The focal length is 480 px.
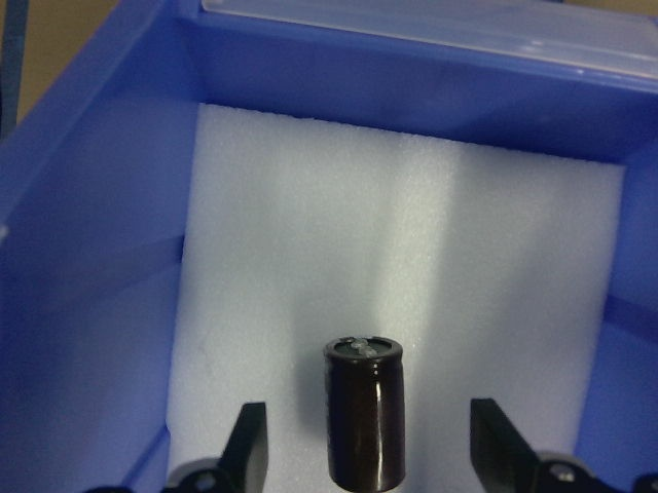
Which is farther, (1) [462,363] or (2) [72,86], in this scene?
(1) [462,363]

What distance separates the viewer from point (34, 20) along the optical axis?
20.6 centimetres

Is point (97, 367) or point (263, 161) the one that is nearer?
point (97, 367)

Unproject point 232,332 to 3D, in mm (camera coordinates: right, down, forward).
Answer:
(-46, 40, 214)

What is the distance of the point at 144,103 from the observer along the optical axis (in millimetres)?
148

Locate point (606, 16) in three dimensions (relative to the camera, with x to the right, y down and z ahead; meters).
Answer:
(0.103, -0.086, 0.179)

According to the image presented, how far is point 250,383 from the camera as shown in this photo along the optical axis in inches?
8.53

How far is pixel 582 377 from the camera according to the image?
0.709 ft

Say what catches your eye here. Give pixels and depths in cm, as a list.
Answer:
- blue bin [92,257]: 13.2 cm
- capacitor [364,426]: 18.0 cm

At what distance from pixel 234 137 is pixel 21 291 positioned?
0.391 ft

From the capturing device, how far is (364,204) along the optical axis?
20.8 centimetres

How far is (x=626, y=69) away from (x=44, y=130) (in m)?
0.172

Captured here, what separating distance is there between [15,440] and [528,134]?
0.196 m

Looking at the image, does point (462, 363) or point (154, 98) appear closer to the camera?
point (154, 98)

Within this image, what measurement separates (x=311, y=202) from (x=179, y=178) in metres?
0.055

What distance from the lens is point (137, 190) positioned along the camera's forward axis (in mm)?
155

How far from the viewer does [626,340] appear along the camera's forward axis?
19.9 cm

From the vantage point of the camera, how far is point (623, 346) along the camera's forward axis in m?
0.200
